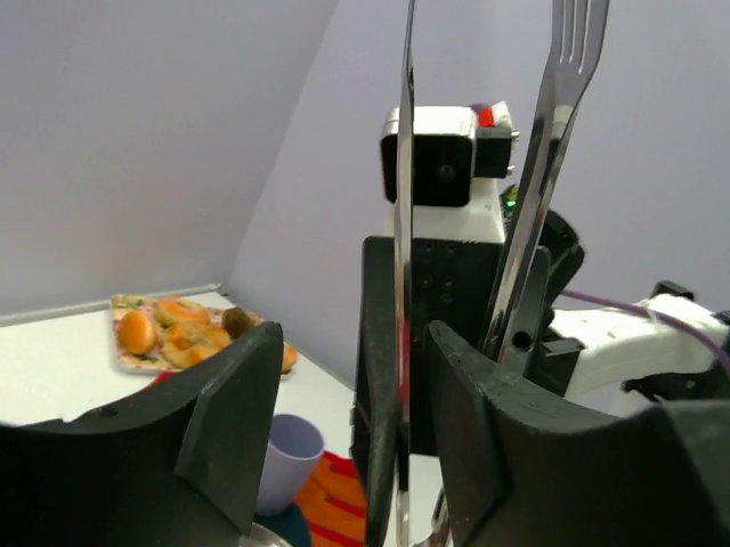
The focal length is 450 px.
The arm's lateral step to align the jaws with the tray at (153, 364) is 4.4 cm to the left.
